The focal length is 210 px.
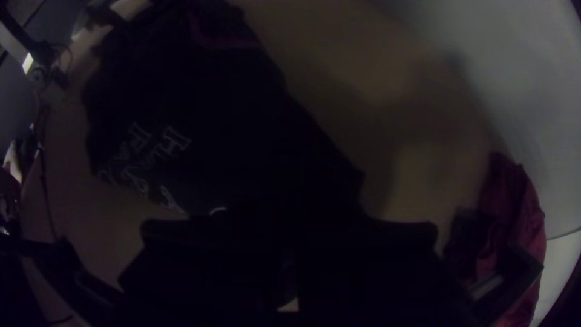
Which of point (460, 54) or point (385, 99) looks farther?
point (460, 54)

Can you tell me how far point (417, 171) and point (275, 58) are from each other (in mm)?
240

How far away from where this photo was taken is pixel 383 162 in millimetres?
224

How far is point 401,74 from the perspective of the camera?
0.919ft

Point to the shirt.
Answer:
[211,120]

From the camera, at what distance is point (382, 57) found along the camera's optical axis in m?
0.291

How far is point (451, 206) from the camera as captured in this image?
204 mm

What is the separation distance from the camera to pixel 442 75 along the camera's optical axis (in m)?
0.293

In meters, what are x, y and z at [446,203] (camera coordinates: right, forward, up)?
(0.204, 0.206, -0.085)

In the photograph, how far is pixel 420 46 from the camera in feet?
1.048

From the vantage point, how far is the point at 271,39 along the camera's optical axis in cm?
28.8

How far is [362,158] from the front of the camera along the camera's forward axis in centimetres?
22.4

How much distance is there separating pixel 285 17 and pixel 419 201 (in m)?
0.345

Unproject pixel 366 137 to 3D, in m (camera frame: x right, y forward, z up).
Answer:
(0.089, 0.235, 0.002)

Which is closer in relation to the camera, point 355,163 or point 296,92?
point 355,163

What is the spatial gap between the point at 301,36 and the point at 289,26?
0.103 feet

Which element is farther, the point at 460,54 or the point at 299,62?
the point at 460,54

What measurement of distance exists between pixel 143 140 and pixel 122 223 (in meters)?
0.114
